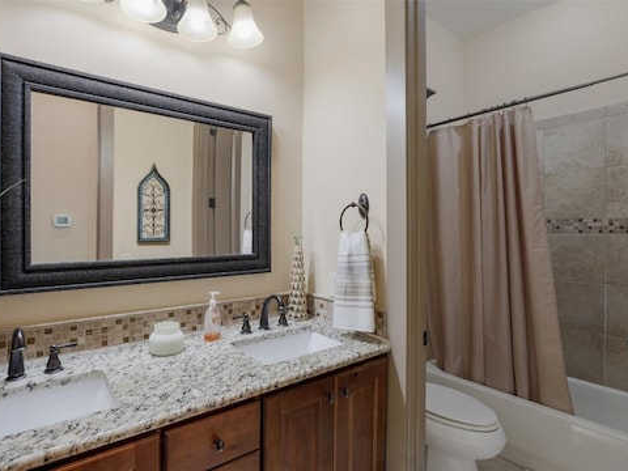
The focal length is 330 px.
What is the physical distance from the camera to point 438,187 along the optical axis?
7.55 ft

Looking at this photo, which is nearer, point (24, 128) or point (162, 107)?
point (24, 128)

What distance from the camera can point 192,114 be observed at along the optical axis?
1.42 m

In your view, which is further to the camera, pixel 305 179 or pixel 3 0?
pixel 305 179

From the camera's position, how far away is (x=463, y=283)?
223 cm

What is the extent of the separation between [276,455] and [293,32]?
195 centimetres

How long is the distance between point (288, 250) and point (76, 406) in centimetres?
112

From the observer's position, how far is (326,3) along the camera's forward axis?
5.58 ft

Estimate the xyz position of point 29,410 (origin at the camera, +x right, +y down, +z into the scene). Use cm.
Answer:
(-83, 51, 86)

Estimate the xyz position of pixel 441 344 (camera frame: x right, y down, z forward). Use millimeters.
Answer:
(834, 736, 2338)

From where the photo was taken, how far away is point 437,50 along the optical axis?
256 cm

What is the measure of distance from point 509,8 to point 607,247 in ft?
5.54

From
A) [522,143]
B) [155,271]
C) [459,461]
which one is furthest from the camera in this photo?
[522,143]

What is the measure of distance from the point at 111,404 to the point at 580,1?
10.7 feet

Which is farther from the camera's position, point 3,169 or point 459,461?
point 459,461

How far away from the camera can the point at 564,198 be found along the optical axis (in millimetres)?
2385

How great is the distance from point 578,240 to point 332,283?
1.79 metres

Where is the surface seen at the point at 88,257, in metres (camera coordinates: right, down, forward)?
(-0.86, 0.08, 1.14)

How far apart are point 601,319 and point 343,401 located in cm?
194

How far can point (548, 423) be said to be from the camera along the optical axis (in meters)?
1.81

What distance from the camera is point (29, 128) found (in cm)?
102

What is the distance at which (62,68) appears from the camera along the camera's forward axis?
1076 millimetres

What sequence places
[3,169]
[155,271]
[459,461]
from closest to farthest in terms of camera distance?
[3,169] → [155,271] → [459,461]
